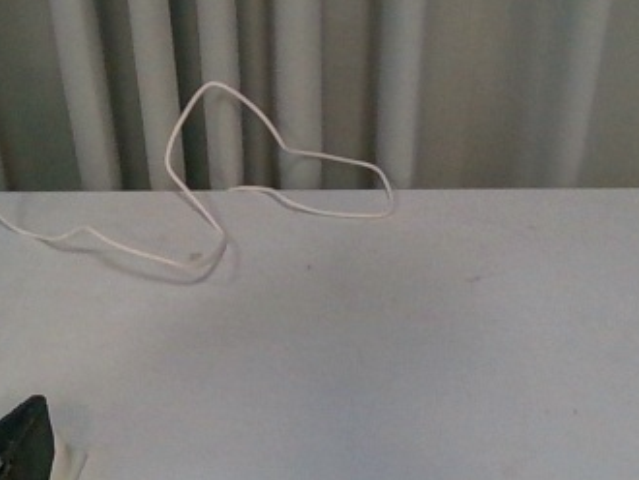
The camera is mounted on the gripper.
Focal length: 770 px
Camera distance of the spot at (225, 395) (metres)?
About 0.386 m from the camera.
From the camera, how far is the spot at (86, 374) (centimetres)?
39.9 cm.
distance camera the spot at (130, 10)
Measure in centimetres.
Its depth is about 53.2 cm.
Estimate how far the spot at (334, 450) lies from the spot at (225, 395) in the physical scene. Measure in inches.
About 2.5 in apart.
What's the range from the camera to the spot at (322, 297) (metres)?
Around 0.460 m.
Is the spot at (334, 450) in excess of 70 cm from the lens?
No.
